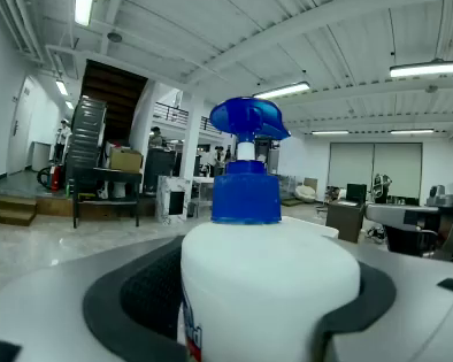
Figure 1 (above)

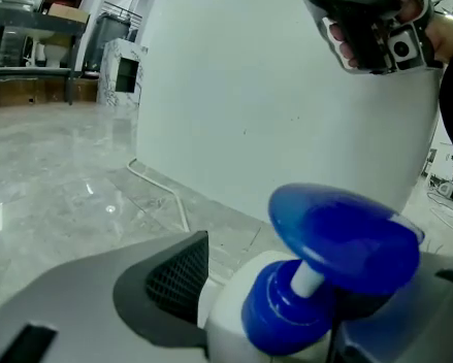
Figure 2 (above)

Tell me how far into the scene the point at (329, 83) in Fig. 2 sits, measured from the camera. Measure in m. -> about 0.18 m
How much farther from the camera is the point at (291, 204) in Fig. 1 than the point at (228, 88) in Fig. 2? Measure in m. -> 5.71 m
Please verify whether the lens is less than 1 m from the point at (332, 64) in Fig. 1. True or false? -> false
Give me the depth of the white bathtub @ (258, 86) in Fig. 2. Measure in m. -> about 0.24 m
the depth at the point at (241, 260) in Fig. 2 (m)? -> about 0.23 m
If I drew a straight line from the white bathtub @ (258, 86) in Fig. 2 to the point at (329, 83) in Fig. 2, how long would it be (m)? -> about 0.12 m
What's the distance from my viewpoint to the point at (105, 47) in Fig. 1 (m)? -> about 2.02 m
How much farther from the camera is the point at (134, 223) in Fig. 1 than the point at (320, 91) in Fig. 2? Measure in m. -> 2.66 m
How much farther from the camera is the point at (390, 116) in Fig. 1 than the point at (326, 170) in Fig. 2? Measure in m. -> 3.02 m
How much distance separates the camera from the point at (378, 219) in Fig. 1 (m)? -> about 0.21 m
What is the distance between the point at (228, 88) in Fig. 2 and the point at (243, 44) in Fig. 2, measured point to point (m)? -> about 0.09 m
